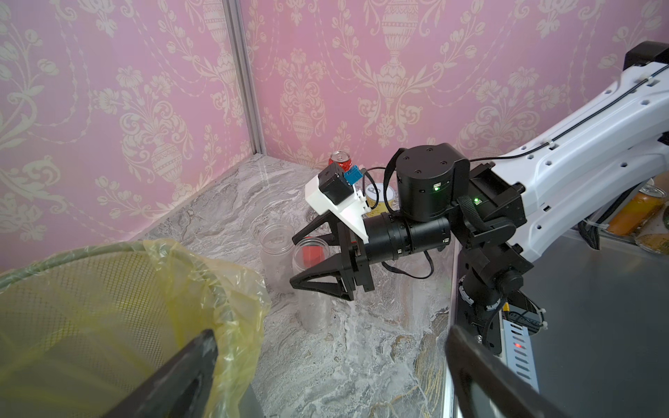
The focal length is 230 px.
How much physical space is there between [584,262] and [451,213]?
1.644 feet

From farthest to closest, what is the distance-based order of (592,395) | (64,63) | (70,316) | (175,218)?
1. (175,218)
2. (64,63)
3. (592,395)
4. (70,316)

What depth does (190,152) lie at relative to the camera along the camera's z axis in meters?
0.681

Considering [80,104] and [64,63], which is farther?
[80,104]

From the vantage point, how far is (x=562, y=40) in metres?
0.447

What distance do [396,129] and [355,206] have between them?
482mm

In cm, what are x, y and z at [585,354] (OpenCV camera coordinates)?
(41.8, 23.0, 38.6)

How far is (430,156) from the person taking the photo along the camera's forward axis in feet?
0.828

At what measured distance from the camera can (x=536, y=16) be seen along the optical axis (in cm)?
44.4

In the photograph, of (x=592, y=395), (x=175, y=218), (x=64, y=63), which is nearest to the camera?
(x=592, y=395)

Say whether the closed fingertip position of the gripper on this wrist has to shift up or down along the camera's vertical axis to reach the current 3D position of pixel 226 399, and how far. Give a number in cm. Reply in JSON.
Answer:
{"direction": "down", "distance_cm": 4.6}

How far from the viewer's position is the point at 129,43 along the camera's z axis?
49.2cm

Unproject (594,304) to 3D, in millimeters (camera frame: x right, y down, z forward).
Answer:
(503, 179, 448)

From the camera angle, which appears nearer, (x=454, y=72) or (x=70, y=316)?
(x=70, y=316)

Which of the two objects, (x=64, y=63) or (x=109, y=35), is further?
(x=109, y=35)

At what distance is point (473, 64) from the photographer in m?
0.524

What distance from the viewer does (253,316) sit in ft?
0.573

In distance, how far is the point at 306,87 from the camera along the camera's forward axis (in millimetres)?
722

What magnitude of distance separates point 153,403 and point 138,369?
12.44 inches

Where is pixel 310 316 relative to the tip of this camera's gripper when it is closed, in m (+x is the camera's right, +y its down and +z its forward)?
(-0.036, 0.127, 0.304)

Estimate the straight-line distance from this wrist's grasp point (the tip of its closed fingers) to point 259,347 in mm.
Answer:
96

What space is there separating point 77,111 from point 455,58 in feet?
2.576

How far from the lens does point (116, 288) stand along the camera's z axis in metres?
0.223

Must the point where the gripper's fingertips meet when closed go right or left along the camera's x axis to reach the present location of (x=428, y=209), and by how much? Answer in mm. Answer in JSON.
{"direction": "right", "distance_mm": 104}

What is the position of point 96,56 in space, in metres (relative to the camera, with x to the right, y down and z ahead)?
(-0.455, -0.270, 0.452)

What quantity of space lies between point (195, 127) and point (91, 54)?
0.248 metres

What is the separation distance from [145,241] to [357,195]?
0.207 m
